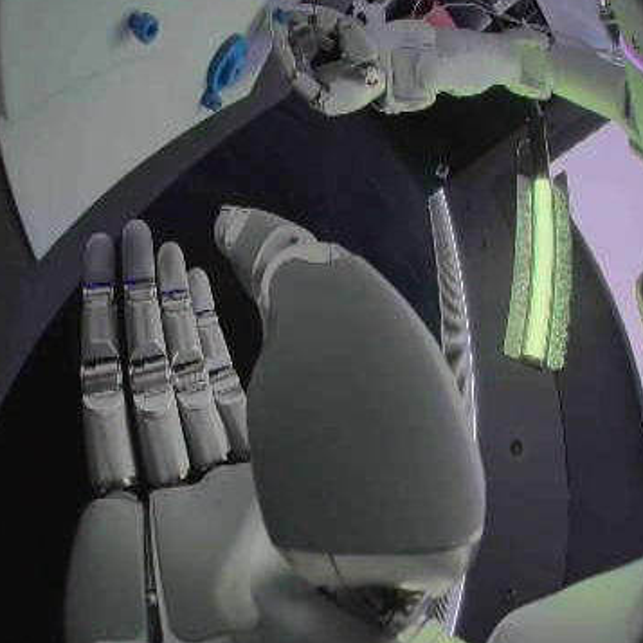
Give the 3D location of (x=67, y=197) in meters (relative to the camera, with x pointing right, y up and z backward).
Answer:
(-0.195, 0.081, -0.109)

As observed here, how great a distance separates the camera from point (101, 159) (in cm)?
12.8

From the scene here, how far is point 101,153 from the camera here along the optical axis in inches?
4.87

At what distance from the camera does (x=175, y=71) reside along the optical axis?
0.14m

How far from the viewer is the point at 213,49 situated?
16.8cm

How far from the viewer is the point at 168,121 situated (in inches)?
7.52

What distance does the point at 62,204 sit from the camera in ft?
0.35

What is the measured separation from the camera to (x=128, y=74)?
9.8cm

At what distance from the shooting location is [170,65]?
0.13m

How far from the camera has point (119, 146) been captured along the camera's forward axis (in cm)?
14.1
